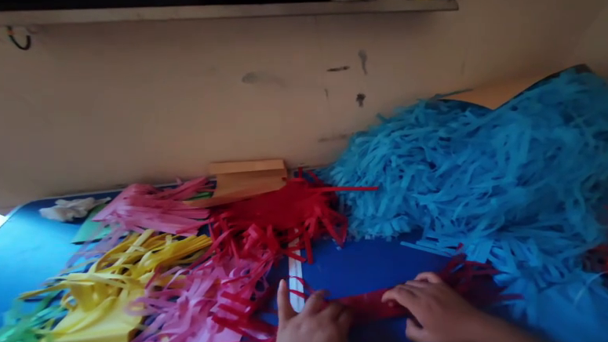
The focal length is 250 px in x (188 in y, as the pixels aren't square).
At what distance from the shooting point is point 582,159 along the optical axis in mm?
291

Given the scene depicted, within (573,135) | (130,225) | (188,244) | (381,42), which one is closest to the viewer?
(573,135)

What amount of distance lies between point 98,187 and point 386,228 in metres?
0.695

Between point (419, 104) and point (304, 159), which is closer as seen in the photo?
point (419, 104)

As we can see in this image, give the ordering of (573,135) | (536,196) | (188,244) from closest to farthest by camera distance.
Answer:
(573,135), (536,196), (188,244)

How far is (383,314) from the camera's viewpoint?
1.100 feet

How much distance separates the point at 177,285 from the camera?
1.424ft

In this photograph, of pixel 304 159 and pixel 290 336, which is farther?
pixel 304 159

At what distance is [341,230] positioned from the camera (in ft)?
1.521

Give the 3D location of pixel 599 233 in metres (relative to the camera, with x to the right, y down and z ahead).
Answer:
(0.461, 0.127, 0.286)

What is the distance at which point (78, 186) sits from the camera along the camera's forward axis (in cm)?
72.2

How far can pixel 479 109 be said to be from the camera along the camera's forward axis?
38.8 centimetres

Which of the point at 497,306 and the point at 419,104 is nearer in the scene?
the point at 497,306

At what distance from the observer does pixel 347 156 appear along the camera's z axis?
51.1 cm

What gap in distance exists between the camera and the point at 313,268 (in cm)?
42.9

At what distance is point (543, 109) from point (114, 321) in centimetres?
75.3

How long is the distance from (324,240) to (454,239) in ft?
0.802

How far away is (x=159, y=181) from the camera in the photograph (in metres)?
0.714

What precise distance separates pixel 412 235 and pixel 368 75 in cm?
41.9

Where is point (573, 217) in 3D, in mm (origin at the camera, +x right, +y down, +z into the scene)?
(414, 93, 294)

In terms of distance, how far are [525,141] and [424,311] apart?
33.3 centimetres

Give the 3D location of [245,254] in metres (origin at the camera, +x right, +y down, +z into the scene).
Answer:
(-0.101, 0.197, 0.453)

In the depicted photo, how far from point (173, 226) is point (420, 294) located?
0.493 meters
